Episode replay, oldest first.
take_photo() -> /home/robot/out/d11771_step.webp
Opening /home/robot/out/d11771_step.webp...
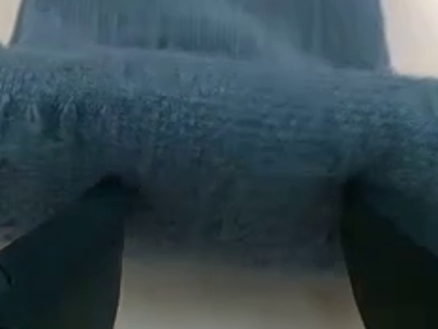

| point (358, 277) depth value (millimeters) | 101 |
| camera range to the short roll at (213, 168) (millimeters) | 108 |
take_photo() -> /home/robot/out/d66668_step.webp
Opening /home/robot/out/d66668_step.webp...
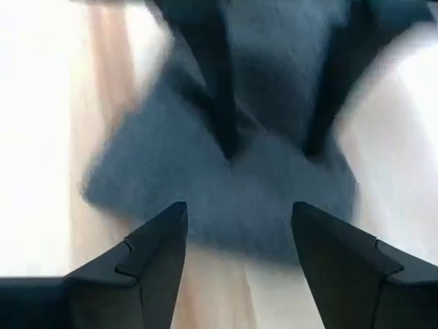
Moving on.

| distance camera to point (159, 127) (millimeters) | 167 |
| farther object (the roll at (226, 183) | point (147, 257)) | roll at (226, 183) |
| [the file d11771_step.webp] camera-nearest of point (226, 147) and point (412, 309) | point (412, 309) |
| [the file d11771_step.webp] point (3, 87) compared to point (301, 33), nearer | point (3, 87) |
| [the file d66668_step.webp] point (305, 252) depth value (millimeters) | 94 |
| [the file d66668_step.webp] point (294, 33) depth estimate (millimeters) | 196 |
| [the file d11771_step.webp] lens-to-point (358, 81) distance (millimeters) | 111 |
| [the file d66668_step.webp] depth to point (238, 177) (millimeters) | 163 |
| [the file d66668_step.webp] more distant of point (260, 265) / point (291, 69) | point (291, 69) |
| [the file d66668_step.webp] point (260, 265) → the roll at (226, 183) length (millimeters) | 46 |
